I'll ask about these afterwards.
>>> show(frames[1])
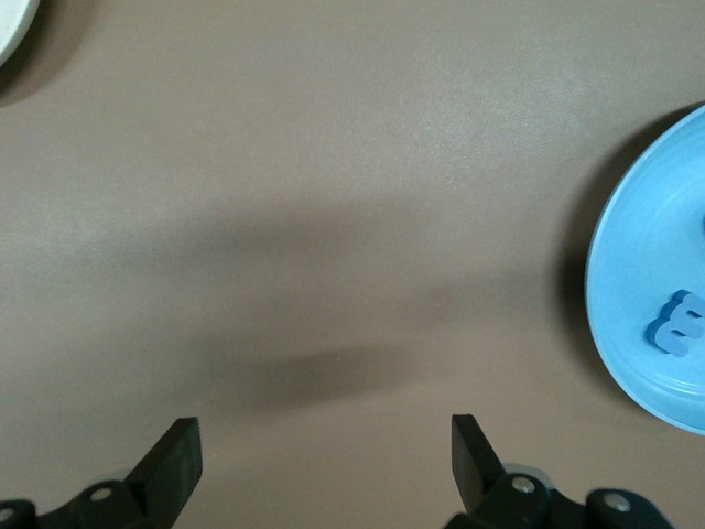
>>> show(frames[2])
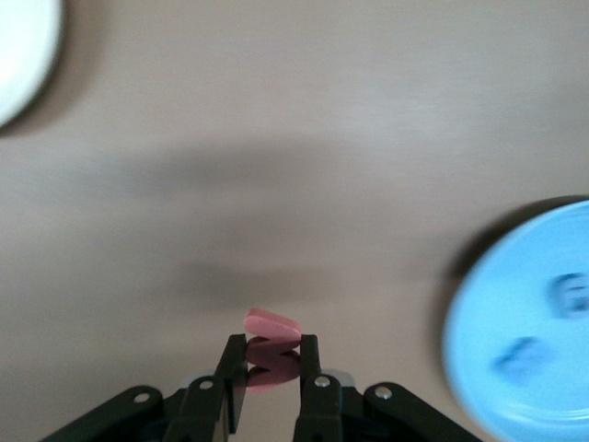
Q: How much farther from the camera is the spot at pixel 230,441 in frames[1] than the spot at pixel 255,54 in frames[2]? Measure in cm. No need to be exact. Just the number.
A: 4
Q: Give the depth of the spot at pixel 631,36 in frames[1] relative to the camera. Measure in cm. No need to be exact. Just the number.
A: 23
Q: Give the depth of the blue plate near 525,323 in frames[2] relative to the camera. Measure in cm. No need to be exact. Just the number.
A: 26
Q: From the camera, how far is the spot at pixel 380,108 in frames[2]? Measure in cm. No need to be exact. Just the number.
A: 24
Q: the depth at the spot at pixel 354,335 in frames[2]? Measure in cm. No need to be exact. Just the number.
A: 28
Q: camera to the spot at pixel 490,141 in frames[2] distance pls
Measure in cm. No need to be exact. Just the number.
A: 24
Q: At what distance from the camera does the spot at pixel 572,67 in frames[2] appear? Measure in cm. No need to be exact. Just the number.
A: 23
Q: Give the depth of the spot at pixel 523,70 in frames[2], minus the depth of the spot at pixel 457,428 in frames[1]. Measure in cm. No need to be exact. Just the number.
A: 9
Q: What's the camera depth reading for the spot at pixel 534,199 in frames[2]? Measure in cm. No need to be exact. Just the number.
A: 25
